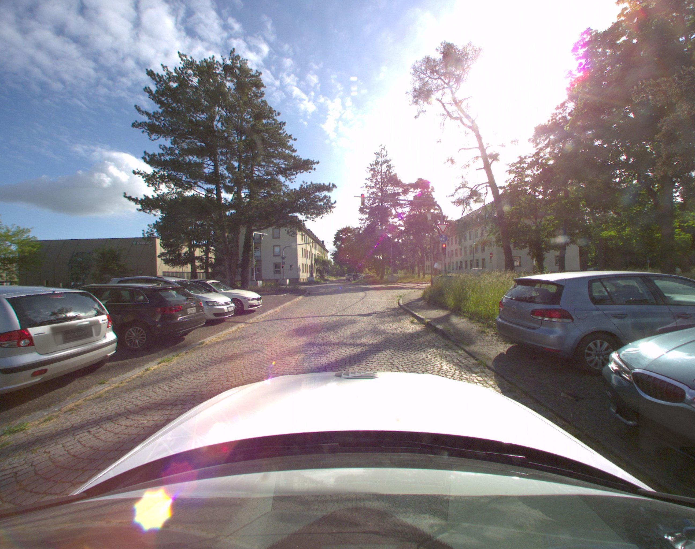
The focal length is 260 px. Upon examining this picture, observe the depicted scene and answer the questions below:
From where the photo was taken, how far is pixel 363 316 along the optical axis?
9517 millimetres

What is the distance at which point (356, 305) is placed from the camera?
41.7ft

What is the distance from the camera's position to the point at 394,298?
16696 millimetres

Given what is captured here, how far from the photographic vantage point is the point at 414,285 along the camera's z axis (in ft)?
102

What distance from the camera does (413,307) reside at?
11.0 metres

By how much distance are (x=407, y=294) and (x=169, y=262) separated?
4210cm

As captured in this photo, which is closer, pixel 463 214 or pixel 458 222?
pixel 458 222

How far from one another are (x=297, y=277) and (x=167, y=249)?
23661 mm

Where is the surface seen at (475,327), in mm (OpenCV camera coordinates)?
(3173, 1372, 6687)

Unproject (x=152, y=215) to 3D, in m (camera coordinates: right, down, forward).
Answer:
(-13.65, -3.90, 17.77)

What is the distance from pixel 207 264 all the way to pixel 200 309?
42.1m

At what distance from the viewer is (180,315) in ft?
20.0

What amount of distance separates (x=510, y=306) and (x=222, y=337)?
23.3 feet

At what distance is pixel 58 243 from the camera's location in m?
52.1

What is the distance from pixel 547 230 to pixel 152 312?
32162mm

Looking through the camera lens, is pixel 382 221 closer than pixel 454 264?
Yes

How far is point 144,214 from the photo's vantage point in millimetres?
17722

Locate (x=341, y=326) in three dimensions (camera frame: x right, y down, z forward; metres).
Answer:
(-0.33, 1.56, 7.66)

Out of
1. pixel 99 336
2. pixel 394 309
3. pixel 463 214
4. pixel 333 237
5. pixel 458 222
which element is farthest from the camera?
pixel 333 237

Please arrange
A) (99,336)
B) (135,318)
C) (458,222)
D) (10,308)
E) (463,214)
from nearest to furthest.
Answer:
(10,308) < (99,336) < (135,318) < (458,222) < (463,214)

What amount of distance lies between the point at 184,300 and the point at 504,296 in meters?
7.23

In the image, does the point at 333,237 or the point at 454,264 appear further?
the point at 454,264

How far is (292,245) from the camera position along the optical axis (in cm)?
5210
